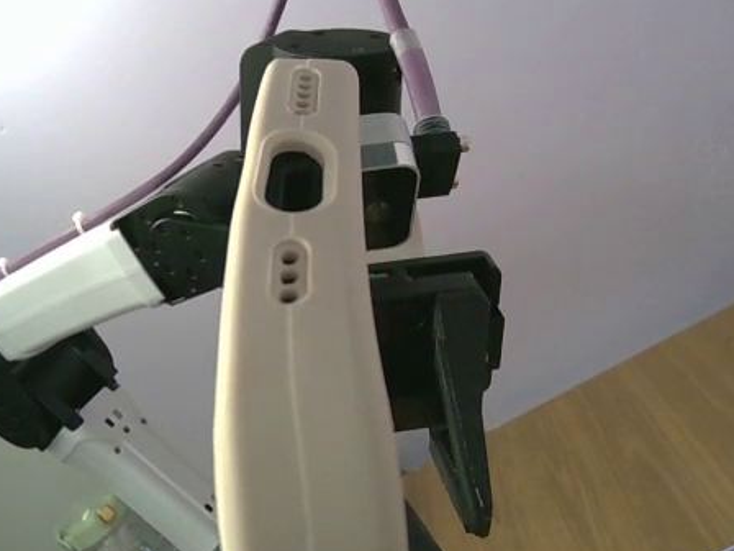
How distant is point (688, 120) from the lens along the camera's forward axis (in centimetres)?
71.1

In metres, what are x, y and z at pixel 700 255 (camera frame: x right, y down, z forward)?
(0.376, -0.022, 0.753)

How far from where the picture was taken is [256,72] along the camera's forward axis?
28.0 centimetres

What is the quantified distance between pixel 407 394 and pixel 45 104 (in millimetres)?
637

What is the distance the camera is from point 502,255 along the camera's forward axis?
0.76m

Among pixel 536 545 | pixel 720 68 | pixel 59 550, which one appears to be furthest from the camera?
pixel 59 550

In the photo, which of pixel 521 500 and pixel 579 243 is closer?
pixel 521 500

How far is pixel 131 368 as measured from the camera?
2.611 feet

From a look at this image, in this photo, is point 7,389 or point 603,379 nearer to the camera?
point 7,389

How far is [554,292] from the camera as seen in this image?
30.30 inches

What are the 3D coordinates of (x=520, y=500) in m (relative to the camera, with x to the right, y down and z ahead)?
(0.151, 0.223, 0.633)

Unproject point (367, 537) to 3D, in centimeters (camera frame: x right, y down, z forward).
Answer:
(0.0, 1.9, 4.6)

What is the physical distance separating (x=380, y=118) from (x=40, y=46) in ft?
2.10

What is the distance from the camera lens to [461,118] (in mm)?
712

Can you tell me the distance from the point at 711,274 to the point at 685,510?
1.102 ft

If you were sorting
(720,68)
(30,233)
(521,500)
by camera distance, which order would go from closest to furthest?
(521,500) < (720,68) < (30,233)

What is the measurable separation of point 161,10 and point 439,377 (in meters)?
0.60

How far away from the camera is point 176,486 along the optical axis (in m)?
0.49

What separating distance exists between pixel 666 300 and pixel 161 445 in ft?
1.93

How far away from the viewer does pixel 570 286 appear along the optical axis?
76.7cm

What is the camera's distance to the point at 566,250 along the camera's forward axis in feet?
2.48

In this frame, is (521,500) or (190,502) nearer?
(190,502)

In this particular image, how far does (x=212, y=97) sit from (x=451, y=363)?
571 millimetres
